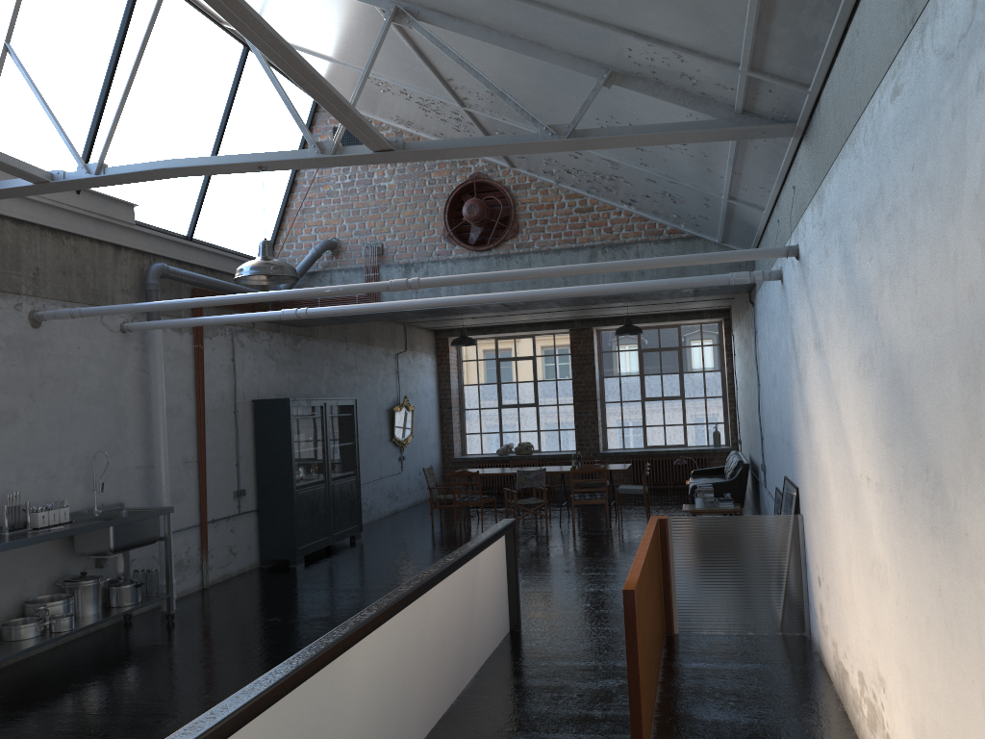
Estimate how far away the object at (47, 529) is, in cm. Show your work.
Edges: (28, 531), (65, 528)
Actual span ~ 33.1 cm
Span in pixels = sqrt((65 - 28)**2 + (531 - 528)**2) = 37 px
Focal length ~ 850 px
Depth = focal length * actual span / span in pixels = 850 * 33.1 / 37 = 760.4 cm
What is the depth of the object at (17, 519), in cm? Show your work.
Edges: (13, 504), (13, 532)
Actual span ~ 23.9 cm
Span in pixels = 532 - 504 = 28 px
Depth = focal length * actual span / span in pixels = 850 * 23.9 / 28 = 725.5 cm
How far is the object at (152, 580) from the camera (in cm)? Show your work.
Edges: (152, 567), (152, 596)
Actual span ~ 30.0 cm
Span in pixels = 596 - 567 = 29 px
Depth = focal length * actual span / span in pixels = 850 * 30.0 / 29 = 879.3 cm
